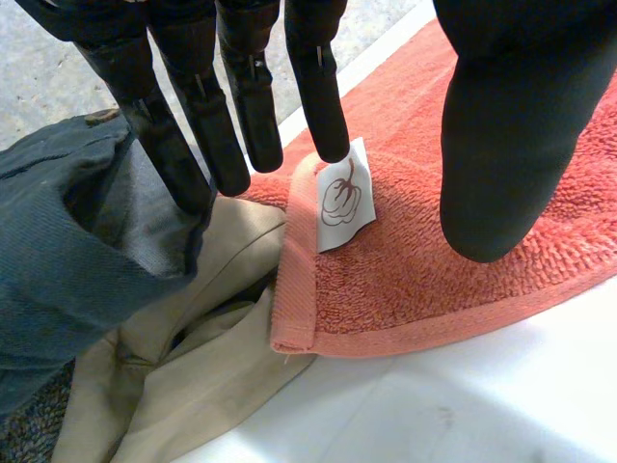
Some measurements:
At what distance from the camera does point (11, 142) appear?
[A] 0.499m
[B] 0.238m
A
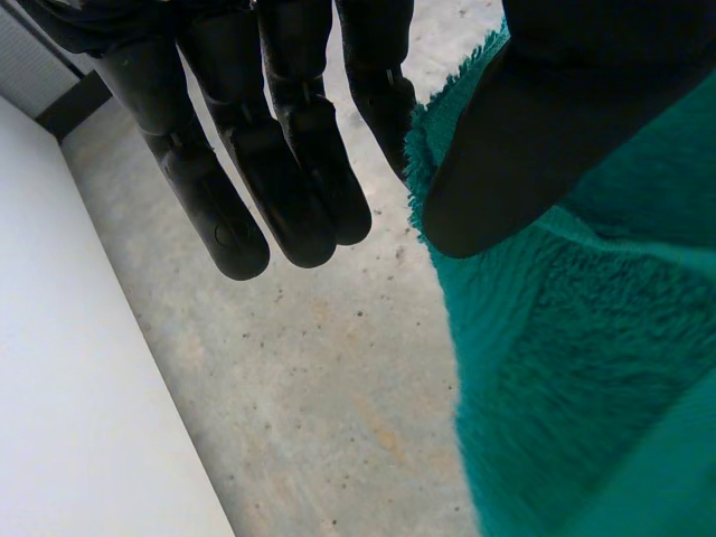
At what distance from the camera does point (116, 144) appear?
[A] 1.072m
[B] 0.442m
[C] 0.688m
A
